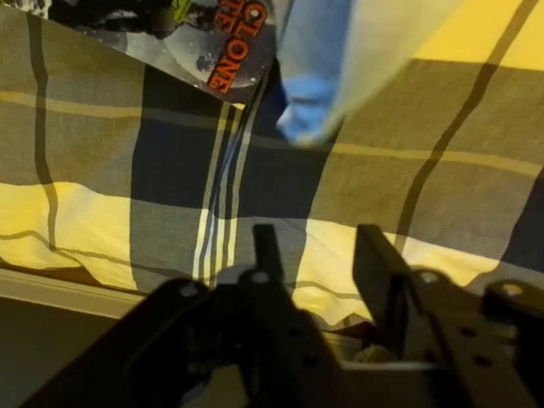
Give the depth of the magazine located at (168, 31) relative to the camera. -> 30.1 centimetres
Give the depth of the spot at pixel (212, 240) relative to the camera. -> 42.4 centimetres
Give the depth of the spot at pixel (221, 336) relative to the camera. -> 11.8 centimetres
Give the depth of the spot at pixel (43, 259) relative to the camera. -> 49.1 centimetres
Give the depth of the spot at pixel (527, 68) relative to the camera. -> 32.3 centimetres
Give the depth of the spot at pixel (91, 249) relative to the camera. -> 45.3 centimetres
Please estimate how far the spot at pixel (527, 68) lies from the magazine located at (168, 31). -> 22.7 centimetres
